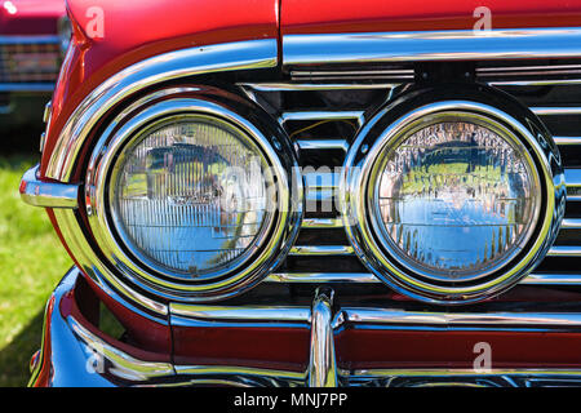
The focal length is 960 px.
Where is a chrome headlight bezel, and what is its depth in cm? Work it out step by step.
Location: (368, 178)
Opposite edges: (342, 212), (562, 171)
Apparent size = sqrt((562 - 342)**2 + (212 - 171)**2) = 224 px
Real size ~ 18.8 cm
Depth = focal length * real size / apparent size = 960 * 18.8 / 224 = 80.6 cm
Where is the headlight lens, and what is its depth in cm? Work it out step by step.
Location: (456, 199)
Opposite edges: (372, 207), (540, 186)
Apparent size = sqrt((540 - 372)**2 + (207 - 186)**2) = 169 px
Real size ~ 14.3 cm
Depth = focal length * real size / apparent size = 960 * 14.3 / 169 = 81.2 cm
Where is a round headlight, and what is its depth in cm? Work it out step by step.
Location: (453, 194)
Opposite edges: (345, 225), (559, 163)
Apparent size = sqrt((559 - 345)**2 + (225 - 163)**2) = 223 px
Real size ~ 18.8 cm
Depth = focal length * real size / apparent size = 960 * 18.8 / 223 = 80.9 cm
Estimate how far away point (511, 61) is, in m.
0.801
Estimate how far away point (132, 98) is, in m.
0.816
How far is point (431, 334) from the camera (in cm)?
85.2
